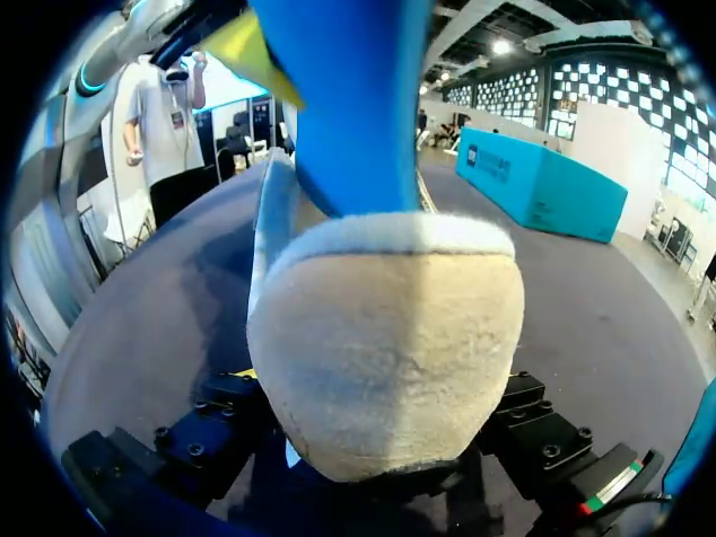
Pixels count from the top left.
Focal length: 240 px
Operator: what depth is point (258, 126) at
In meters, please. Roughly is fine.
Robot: 3.71
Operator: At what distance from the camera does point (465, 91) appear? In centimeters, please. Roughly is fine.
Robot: 500
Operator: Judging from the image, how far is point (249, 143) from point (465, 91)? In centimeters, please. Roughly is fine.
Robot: 609
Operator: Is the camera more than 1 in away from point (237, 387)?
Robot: yes
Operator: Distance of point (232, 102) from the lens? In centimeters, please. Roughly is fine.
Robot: 140
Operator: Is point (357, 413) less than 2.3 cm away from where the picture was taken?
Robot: no
